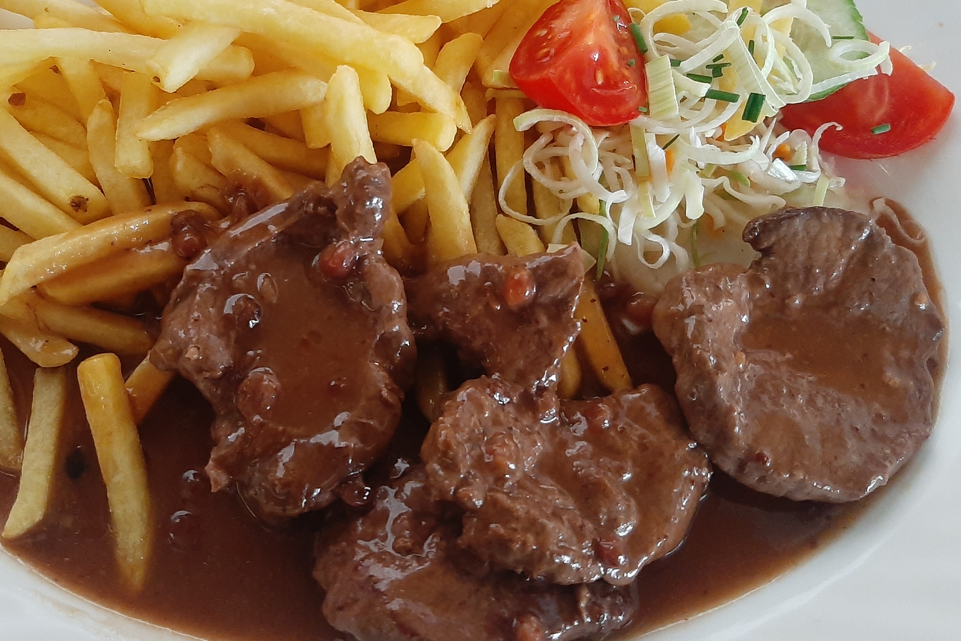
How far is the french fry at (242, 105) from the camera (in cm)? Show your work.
Endpoints: (134, 126), (324, 81)
Real size ≈ 4.2 cm
Size in the image = √((324 − 134)² + (126 − 81)²) = 195 px
Focal length ≈ 900 px
Distance from the camera = focal length × real size ÷ size in the image = 900 × 4.2 ÷ 195 = 19.4 cm
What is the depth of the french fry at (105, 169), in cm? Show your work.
Endpoints: (95, 105), (138, 209)
Real size ≈ 2.6 cm
Size in the image = √((138 − 95)² + (209 − 105)²) = 113 px
Distance from the camera = focal length × real size ÷ size in the image = 900 × 2.6 ÷ 113 = 20.7 cm
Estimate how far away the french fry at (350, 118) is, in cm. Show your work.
Endpoints: (337, 68), (341, 173)
Real size ≈ 2.3 cm
Size in the image = √((341 − 337)² + (173 − 68)²) = 105 px
Distance from the camera = focal length × real size ÷ size in the image = 900 × 2.3 ÷ 105 = 19.7 cm
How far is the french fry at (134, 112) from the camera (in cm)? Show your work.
Endpoints: (140, 72), (133, 178)
Real size ≈ 2.4 cm
Size in the image = √((140 − 133)² + (178 − 72)²) = 106 px
Distance from the camera = focal length × real size ÷ size in the image = 900 × 2.4 ÷ 106 = 20.4 cm
